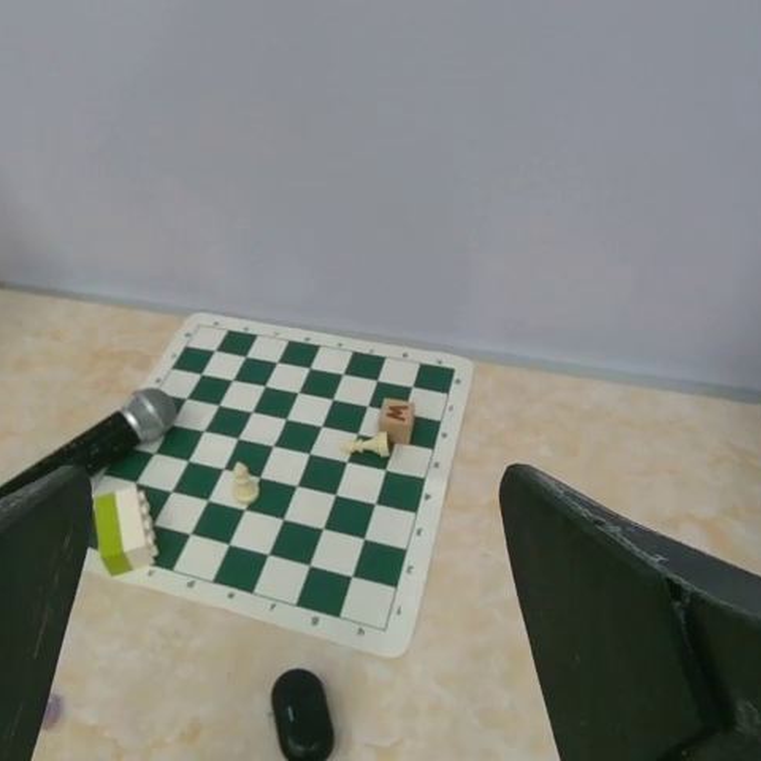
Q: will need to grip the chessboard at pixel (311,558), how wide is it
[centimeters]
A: 29.1
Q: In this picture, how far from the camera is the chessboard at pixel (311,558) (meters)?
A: 0.584
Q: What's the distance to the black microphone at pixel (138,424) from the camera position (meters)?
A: 0.651
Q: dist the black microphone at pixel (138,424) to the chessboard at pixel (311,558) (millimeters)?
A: 209
